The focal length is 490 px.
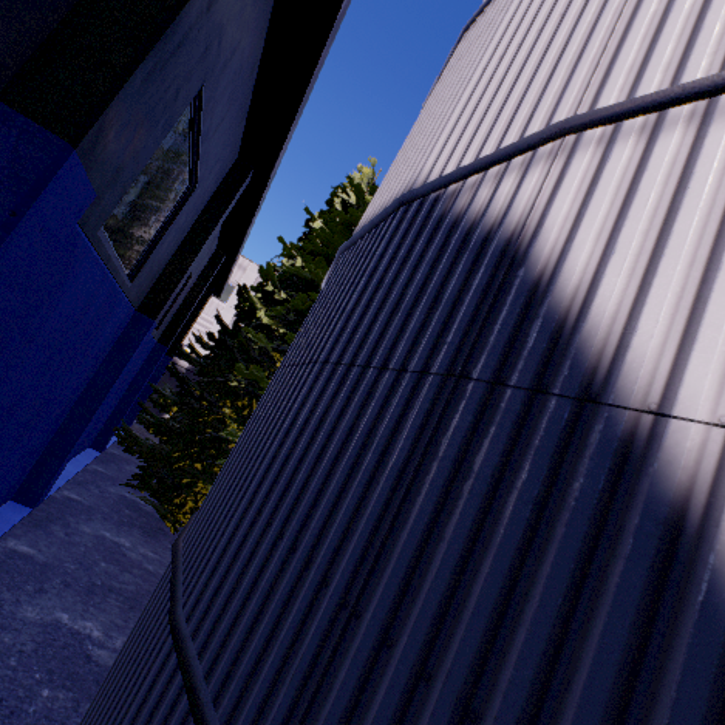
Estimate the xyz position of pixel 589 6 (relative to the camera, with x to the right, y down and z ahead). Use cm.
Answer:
(135, -210, 277)

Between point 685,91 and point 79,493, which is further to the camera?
point 79,493

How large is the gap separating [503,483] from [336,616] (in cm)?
82

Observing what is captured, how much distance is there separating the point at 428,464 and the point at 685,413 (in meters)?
0.90

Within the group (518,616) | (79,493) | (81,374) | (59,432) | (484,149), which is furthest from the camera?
(79,493)

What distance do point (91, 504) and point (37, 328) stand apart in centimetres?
945

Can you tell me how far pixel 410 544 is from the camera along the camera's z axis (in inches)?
70.4

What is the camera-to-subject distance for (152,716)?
8.75 feet

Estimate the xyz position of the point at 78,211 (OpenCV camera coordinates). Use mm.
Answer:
(-2282, -1234, 4119)

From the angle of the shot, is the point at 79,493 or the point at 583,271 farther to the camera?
the point at 79,493

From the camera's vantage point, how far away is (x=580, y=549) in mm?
1361

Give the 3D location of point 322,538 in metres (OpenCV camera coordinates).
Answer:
(-0.17, 0.77, 2.22)

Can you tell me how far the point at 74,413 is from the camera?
1222 centimetres

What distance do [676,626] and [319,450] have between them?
182 cm

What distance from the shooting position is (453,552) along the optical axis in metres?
1.65

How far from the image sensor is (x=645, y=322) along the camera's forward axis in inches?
60.6

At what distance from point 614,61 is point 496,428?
6.34 feet

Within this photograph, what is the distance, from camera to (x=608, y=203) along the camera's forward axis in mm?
1888

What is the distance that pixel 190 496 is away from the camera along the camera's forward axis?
1510 centimetres

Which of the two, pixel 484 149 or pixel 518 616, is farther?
pixel 484 149

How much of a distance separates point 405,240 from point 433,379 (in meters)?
1.37

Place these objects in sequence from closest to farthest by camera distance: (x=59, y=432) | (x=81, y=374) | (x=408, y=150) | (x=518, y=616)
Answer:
1. (x=518, y=616)
2. (x=408, y=150)
3. (x=81, y=374)
4. (x=59, y=432)

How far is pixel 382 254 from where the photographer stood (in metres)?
3.40
